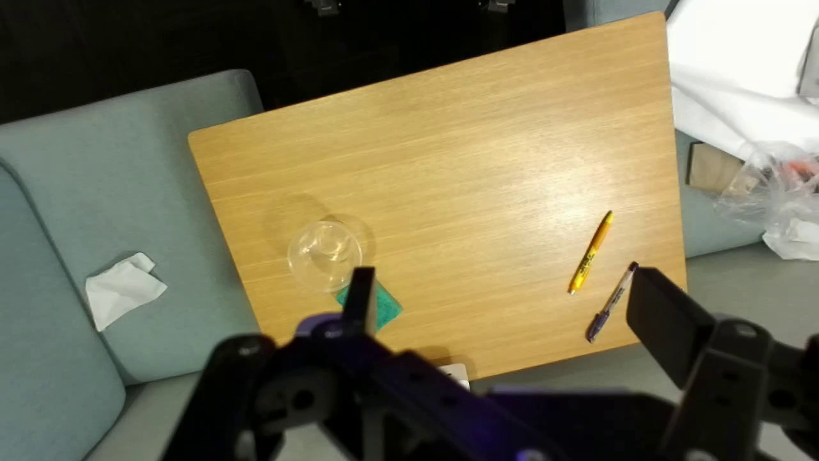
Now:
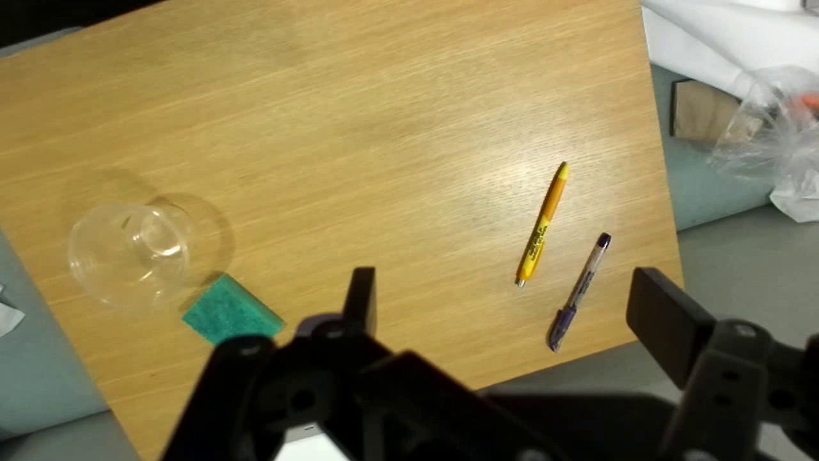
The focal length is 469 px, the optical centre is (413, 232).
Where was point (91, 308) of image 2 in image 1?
[270, 288]
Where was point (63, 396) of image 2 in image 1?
[186, 355]
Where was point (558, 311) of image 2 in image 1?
[596, 314]
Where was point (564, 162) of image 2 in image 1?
[610, 211]
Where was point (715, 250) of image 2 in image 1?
[715, 277]
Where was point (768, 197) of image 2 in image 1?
[760, 237]
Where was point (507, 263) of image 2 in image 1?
[563, 277]
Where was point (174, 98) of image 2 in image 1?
[352, 151]
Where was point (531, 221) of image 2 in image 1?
[583, 249]
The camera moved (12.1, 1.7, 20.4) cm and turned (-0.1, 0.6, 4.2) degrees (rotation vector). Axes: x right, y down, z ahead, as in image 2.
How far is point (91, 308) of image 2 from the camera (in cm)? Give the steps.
Same point in image 1: (270, 288)
Lens distortion: small
Corrected for the turn = (270, 288) rotated by (0.1, -0.6, -4.2) degrees = (269, 298)
Disparity in x = 269 − 91 = 178 px
Pixels from centre = 269 − 413 = -144 px
Depth = (focal length × move right − pixels from centre × move ahead) ÷ disparity = (469 × 12.1 − (-144) × 20.4) ÷ 178 = (5674.9 − (-2937.6)) ÷ 178 = 8612.5 ÷ 178 = 48.4 cm
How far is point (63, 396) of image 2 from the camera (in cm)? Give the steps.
Same point in image 1: (186, 355)
Lens distortion: small
Corrected for the turn = (186, 355) rotated by (0.1, -0.6, -4.2) degrees = (190, 371)
Disparity in x = 190 − 63 = 127 px
Pixels from centre = 190 − 413 = -223 px
Depth = (focal length × move right − pixels from centre × move ahead) ÷ disparity = (469 × 12.1 − (-223) × 20.4) ÷ 127 = (5674.9 − (-4549.2)) ÷ 127 = 10224.1 ÷ 127 = 80.5 cm
